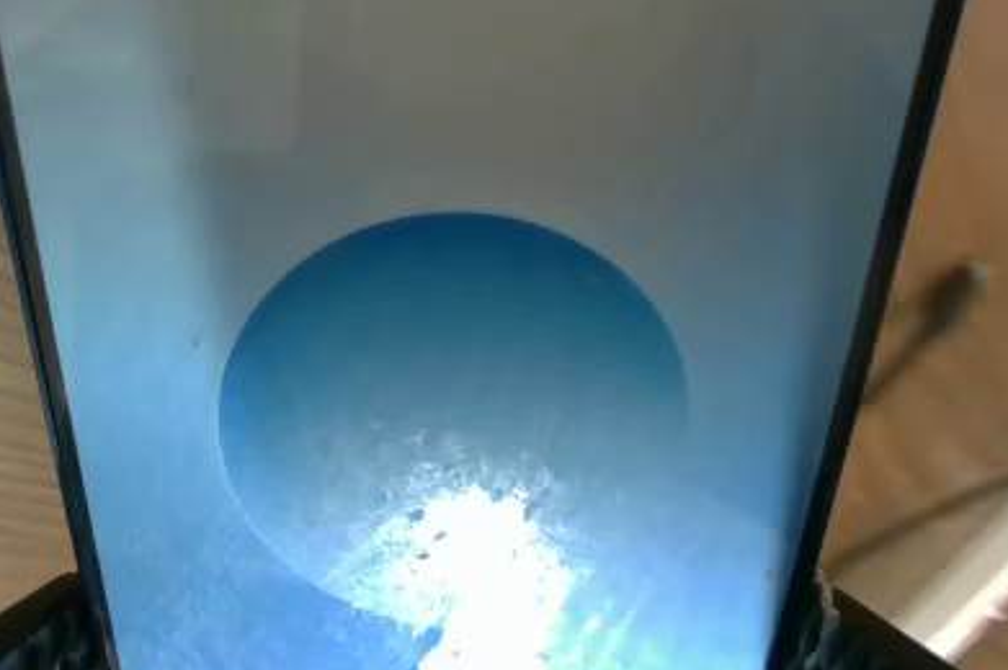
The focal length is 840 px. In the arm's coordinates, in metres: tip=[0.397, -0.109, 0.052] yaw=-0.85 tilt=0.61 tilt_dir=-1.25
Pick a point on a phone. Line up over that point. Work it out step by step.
Phone: at (460, 135)
Spot straight below the gripper: (449, 629)
Gap right in the picture ~ 0.007 m
Gap up in the picture ~ 0.055 m
Picture right, in the arm's axes = (cos(yaw), sin(yaw)) = (cos(-0.85), sin(-0.85)) = (0.660, -0.751)
Picture up, in the arm's axes = (-sin(yaw), cos(yaw)) = (0.751, 0.660)
Move = gap right * picture right + gap up * picture up = 0.007 * (0.660, -0.751) + 0.055 * (0.751, 0.660) = (0.046, 0.031) m
Target = tip + move = (0.397, -0.109) + (0.046, 0.031) = (0.443, -0.078) m
Length of the move = sqrt(0.046**2 + 0.031**2) = 0.055 m
Already lined up (within 0.02 m)? 0.055 >= 0.02, so no
